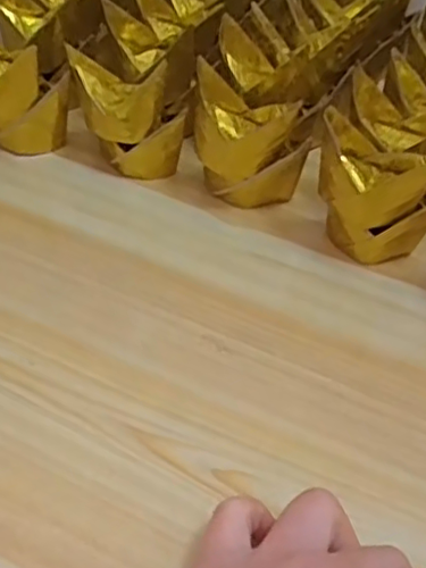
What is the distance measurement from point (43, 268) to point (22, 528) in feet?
0.45

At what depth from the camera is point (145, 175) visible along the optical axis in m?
0.39

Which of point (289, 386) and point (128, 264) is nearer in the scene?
point (289, 386)

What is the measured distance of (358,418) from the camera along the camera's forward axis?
0.30 meters

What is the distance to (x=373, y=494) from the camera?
10.61 inches

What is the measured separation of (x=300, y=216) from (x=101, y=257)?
113 mm

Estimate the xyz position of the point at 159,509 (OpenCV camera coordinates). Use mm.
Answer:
(-20, 86, 255)

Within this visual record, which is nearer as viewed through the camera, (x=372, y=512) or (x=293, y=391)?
(x=372, y=512)

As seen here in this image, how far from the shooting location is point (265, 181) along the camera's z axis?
0.37 metres

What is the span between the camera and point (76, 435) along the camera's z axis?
0.28 meters

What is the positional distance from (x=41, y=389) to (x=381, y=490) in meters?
0.15

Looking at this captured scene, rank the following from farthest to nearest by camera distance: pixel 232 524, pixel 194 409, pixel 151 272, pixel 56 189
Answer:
pixel 56 189 > pixel 151 272 > pixel 194 409 > pixel 232 524

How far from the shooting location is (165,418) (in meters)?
0.28

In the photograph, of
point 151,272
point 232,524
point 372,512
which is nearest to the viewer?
point 232,524

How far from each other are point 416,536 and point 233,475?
0.239 feet

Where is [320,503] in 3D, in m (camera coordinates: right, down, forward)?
(0.037, 0.076, 0.234)

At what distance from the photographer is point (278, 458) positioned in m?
0.28

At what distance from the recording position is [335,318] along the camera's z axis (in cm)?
33.6

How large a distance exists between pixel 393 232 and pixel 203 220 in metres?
0.10

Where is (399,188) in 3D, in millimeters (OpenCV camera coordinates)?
(86, -44, 332)

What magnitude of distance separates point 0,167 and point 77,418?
178 mm

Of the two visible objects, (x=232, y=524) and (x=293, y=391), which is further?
(x=293, y=391)

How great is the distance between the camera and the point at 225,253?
35.8 centimetres
